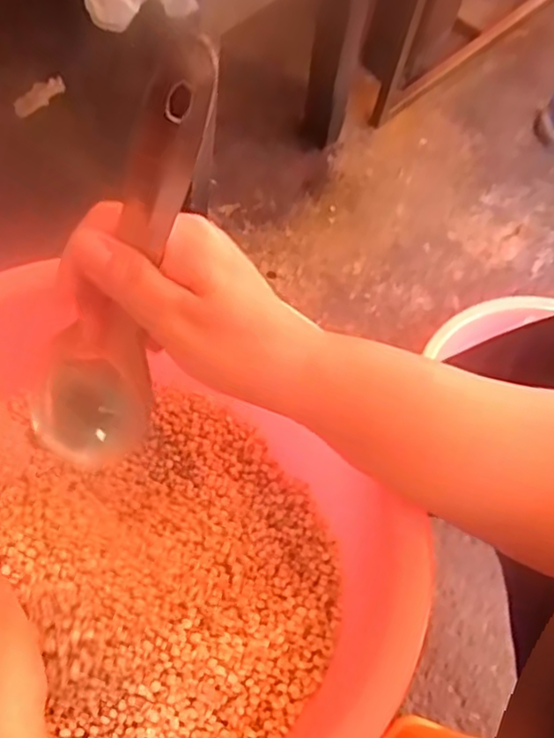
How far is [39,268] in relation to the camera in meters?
0.370

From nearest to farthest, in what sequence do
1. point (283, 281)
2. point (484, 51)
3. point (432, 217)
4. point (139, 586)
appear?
1. point (139, 586)
2. point (283, 281)
3. point (432, 217)
4. point (484, 51)

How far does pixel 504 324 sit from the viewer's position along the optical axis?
0.959m

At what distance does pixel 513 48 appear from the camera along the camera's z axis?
4.696 feet

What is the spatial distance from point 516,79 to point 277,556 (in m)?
1.255

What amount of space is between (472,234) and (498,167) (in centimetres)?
15.7

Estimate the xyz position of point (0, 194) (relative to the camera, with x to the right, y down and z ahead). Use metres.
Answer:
(-0.530, -0.319, 1.224)

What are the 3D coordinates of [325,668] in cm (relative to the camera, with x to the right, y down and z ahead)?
(2.5, 15.9, 32.4)

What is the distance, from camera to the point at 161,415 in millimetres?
422

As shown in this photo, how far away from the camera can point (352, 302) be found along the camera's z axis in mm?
1070

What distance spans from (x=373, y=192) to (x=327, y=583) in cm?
94.7

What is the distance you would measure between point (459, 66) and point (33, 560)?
1.296 metres

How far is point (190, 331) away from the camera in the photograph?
0.280m

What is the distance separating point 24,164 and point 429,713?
1122 millimetres

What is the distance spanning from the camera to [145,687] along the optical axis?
29.3cm

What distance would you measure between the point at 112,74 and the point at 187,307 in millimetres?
1342

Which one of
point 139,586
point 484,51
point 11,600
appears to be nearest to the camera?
point 11,600

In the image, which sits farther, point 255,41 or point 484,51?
point 484,51

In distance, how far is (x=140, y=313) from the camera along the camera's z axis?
0.923ft

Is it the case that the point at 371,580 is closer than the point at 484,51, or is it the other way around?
the point at 371,580

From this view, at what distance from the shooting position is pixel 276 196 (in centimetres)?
114.5

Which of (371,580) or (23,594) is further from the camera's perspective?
(371,580)

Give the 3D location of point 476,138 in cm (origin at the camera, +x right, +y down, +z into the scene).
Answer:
(30.9, -36.0, 128.0)
